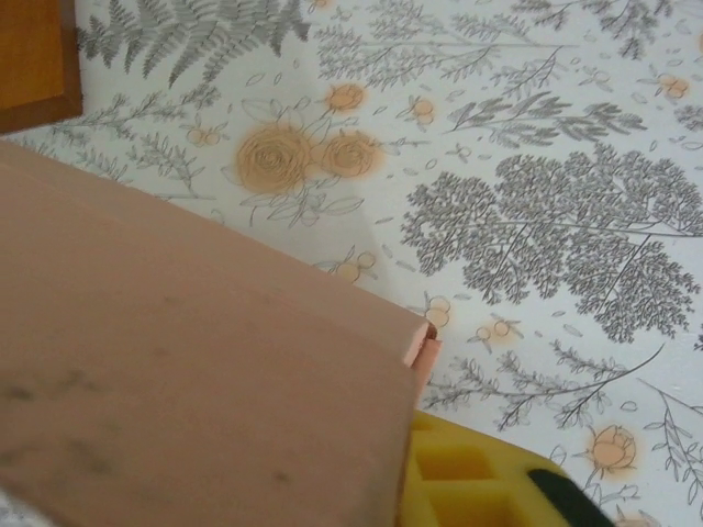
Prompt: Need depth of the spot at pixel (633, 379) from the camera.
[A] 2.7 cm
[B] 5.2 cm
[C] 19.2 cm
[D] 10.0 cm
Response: [C] 19.2 cm

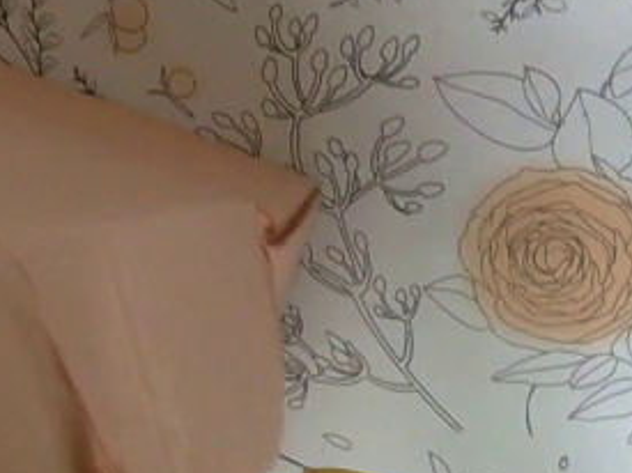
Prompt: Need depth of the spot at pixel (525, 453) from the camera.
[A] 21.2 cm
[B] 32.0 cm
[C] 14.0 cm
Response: [A] 21.2 cm

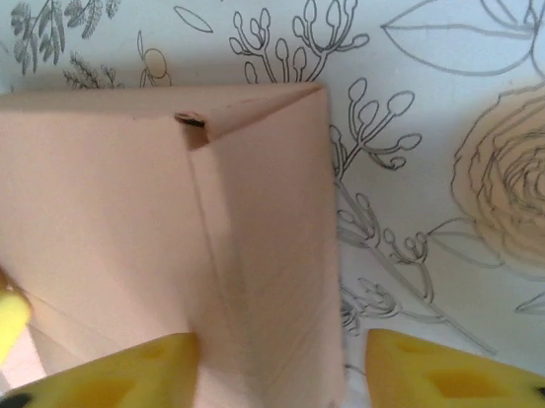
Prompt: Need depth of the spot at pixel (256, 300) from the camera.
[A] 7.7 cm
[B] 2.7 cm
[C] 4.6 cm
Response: [A] 7.7 cm

